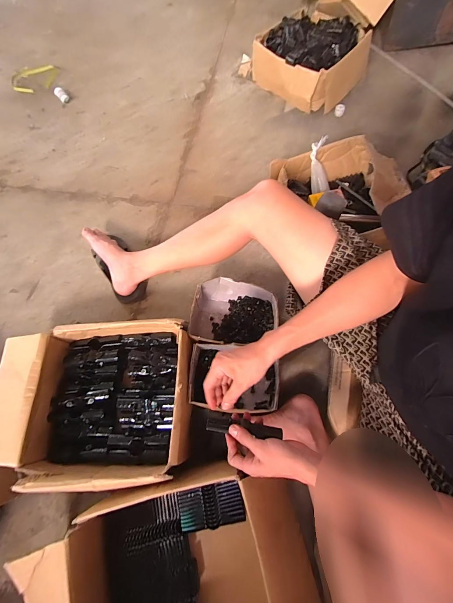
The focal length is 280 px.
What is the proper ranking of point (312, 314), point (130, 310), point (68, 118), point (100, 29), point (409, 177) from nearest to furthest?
point (312, 314) → point (130, 310) → point (409, 177) → point (68, 118) → point (100, 29)

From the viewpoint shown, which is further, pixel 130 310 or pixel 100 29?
pixel 100 29

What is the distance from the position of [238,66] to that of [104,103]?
0.563m

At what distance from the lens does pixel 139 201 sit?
92.9cm

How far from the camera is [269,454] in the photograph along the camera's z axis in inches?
16.64

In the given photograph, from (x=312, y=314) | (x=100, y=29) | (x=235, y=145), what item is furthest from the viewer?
(x=100, y=29)

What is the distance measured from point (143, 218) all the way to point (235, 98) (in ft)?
2.056

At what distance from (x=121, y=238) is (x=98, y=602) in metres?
0.830

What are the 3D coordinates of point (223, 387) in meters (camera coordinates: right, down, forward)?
(-0.006, 0.155, 0.503)

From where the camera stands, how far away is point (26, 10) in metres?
1.370

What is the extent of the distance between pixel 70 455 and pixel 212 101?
1.238 metres

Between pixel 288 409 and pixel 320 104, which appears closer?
pixel 288 409

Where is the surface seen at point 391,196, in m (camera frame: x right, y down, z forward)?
(0.454, -0.290, 0.775)

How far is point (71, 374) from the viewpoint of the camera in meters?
0.665

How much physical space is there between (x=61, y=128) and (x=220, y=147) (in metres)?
0.631

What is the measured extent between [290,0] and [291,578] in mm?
2093

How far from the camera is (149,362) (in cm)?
66.0

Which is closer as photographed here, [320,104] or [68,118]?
[320,104]

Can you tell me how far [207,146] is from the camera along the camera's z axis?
3.319 feet

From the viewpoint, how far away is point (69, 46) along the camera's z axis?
1232 mm

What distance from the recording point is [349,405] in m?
0.547

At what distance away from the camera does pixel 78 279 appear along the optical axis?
0.839 metres

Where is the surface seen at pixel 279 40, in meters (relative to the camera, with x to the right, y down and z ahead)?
(0.182, -0.899, 0.970)
